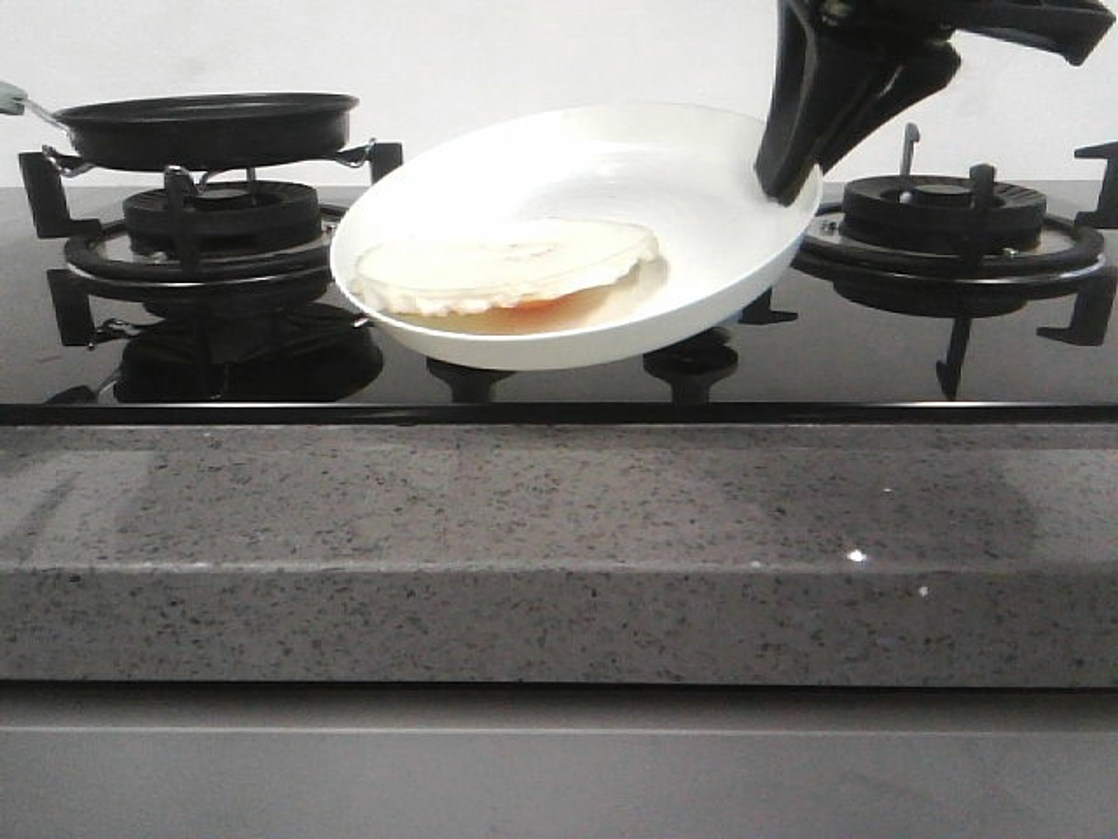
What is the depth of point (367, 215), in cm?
35.4
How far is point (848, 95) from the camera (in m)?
0.29
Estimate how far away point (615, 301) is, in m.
0.30
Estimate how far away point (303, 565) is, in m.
0.23
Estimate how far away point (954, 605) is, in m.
0.23
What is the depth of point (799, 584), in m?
0.23
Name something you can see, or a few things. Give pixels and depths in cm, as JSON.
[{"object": "white plate", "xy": [580, 233], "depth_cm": 55.1}, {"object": "fried egg", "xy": [573, 270], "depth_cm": 26.7}, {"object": "black frying pan", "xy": [170, 131], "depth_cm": 43.0}, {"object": "left black pan support", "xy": [110, 273], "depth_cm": 45.7}, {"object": "black glass cooktop", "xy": [807, 362], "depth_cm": 48.8}]
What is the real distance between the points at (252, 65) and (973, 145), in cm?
64.2
